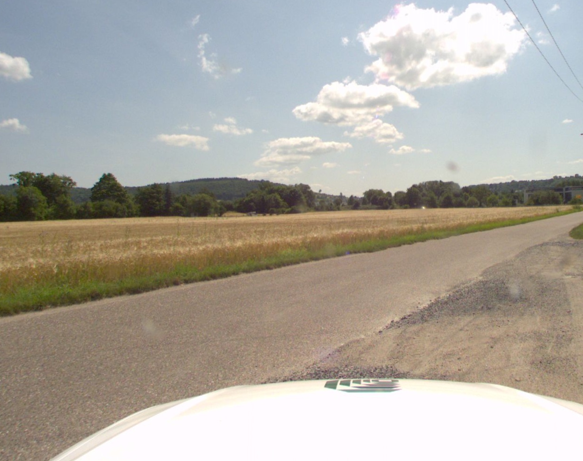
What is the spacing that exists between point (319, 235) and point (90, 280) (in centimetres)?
772

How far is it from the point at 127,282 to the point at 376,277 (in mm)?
4653

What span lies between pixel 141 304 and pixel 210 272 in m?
2.41

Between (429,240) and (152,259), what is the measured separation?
1186cm

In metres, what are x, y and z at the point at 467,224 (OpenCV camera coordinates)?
(11.02, -0.34, 26.98)

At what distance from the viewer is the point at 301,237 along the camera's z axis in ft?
49.7

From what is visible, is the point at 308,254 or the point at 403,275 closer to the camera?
the point at 403,275

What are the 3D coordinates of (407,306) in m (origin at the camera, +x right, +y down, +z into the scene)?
(1.80, 1.13, 6.78)

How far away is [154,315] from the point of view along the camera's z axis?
666 cm

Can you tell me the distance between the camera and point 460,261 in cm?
1124

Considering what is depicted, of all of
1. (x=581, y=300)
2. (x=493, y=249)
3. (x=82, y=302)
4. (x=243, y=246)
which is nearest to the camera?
(x=581, y=300)

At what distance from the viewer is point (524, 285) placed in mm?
7400

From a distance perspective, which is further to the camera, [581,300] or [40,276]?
[40,276]

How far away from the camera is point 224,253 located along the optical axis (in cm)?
1223

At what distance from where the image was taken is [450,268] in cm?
1004

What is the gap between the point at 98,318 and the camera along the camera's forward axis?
6745 mm

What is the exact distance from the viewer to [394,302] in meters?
7.09

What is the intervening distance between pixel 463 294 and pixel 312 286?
2.69m

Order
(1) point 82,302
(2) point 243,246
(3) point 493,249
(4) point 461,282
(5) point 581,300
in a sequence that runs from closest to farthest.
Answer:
1. (5) point 581,300
2. (1) point 82,302
3. (4) point 461,282
4. (2) point 243,246
5. (3) point 493,249

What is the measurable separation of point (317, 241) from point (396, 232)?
5.60 meters

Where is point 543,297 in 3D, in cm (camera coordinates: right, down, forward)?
(386, 101, 648)

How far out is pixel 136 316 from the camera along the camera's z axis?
6.72 m

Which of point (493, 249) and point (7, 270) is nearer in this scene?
point (7, 270)
